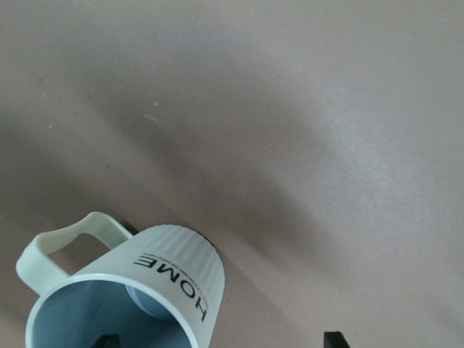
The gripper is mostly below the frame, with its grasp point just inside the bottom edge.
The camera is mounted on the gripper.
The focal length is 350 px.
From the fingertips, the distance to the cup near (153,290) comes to 4.2 cm.
